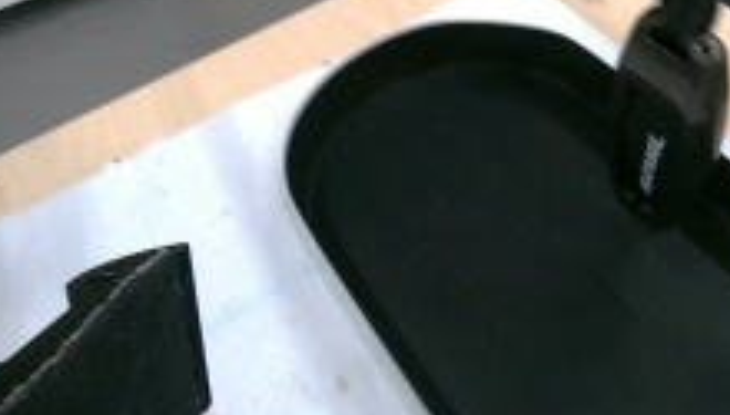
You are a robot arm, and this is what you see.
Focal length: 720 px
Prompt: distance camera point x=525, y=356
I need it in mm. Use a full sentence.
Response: The estimated depth of point x=525, y=356 from the camera is 272 mm.

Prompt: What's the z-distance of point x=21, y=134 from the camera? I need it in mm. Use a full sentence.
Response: The distance between the lens and point x=21, y=134 is 1569 mm.

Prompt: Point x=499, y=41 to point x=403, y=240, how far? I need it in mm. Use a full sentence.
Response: The distance separating point x=499, y=41 and point x=403, y=240 is roughly 121 mm.

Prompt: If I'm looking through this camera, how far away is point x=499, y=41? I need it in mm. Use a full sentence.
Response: As far as I can tell, point x=499, y=41 is 370 mm from the camera.

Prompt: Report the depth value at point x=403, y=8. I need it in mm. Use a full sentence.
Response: In this image, the depth of point x=403, y=8 is roughly 475 mm.

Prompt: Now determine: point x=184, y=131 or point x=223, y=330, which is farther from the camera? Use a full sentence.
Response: Given point x=184, y=131 and point x=223, y=330, the farther one from the lens is point x=184, y=131.

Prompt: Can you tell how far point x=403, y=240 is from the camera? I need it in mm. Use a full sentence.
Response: In camera coordinates, point x=403, y=240 has a depth of 326 mm.

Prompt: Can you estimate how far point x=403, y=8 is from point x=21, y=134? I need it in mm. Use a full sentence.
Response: Point x=403, y=8 lies at a distance from point x=21, y=134 of about 1304 mm.

